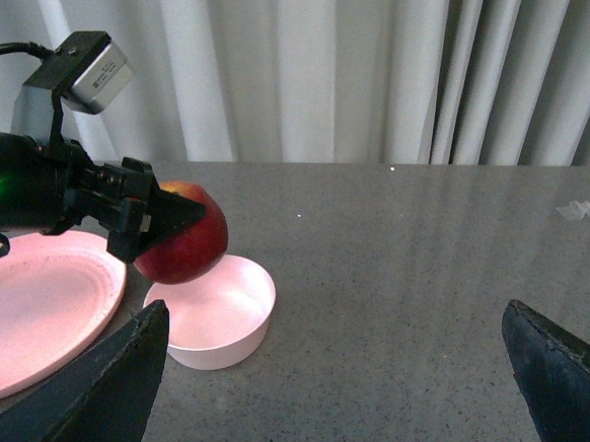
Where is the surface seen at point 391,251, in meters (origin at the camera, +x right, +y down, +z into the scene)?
(0.123, 0.039, 0.512)

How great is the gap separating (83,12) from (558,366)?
72.6 cm

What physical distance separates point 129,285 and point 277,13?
439mm

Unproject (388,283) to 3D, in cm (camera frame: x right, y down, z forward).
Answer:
(10.8, 7.2, 46.1)

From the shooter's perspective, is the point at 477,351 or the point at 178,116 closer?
the point at 477,351

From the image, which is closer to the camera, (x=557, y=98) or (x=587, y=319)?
(x=587, y=319)

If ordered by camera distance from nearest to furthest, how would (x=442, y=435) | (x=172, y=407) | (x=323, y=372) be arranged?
(x=442, y=435)
(x=172, y=407)
(x=323, y=372)

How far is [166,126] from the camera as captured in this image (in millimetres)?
748

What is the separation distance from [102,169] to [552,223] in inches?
22.68

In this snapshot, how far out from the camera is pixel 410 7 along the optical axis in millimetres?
571

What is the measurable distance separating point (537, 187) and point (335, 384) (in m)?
0.518

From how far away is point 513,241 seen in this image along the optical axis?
526 millimetres

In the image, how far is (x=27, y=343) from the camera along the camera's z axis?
1.287ft

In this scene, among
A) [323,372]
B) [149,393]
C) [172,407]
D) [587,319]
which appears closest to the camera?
[149,393]

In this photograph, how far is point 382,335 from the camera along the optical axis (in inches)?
15.65

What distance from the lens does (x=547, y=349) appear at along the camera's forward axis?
0.083 meters

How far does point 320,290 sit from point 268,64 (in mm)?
398

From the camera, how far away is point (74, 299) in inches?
17.43

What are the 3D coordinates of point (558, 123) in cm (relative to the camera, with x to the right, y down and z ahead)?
(43.9, -16.3, 66.0)

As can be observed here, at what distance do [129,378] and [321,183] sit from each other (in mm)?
608

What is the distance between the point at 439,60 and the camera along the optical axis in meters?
0.597

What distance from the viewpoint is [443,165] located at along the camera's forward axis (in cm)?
73.4

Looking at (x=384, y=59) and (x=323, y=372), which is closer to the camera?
(x=323, y=372)
